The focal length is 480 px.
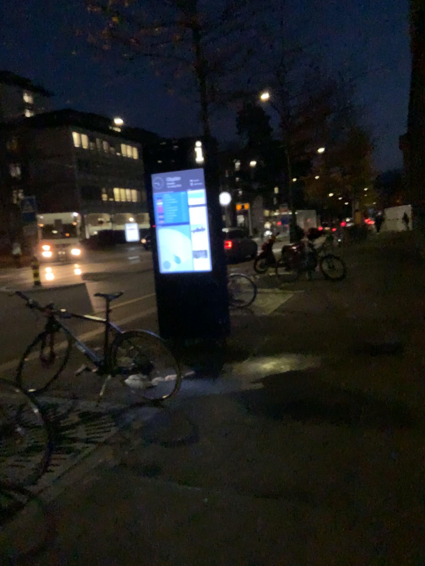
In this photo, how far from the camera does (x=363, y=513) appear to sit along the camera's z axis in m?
2.40

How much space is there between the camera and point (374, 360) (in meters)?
4.88

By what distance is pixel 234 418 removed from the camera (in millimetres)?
3658

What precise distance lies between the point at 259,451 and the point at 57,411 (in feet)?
5.81

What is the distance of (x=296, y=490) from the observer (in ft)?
8.61

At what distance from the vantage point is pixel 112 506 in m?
2.56

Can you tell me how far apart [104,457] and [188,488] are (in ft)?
2.33

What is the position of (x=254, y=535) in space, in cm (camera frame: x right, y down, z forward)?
(21, 124, 227)

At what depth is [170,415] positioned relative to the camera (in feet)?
12.3

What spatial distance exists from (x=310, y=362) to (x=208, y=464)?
7.42ft

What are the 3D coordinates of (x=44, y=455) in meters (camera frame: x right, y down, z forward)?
(-1.12, 1.20, 3.18)

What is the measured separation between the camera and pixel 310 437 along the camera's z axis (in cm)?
326

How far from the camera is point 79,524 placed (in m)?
2.43

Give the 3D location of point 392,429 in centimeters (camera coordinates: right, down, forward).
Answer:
(127, 107, 334)

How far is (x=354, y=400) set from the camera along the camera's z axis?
12.8 feet
